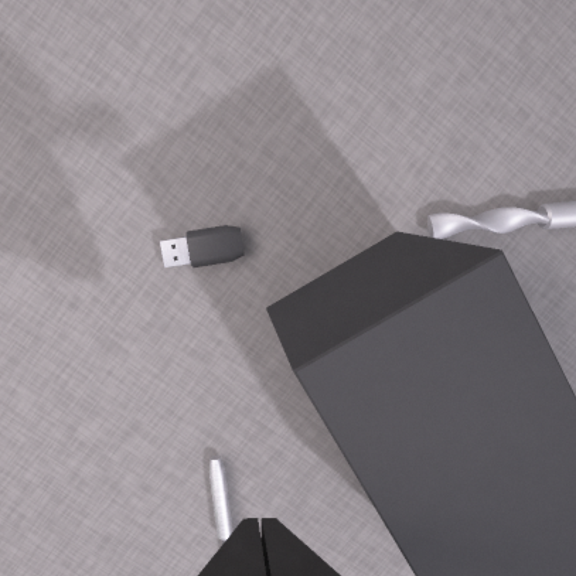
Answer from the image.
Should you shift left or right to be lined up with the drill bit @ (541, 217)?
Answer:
Right
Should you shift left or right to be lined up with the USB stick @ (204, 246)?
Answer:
Left
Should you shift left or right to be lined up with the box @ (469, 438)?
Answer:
Right
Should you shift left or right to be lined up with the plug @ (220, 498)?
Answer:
Left
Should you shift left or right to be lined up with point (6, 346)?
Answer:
Left
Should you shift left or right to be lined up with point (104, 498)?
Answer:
Left
